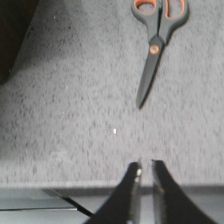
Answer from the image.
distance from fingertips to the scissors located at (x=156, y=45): 21.2 centimetres
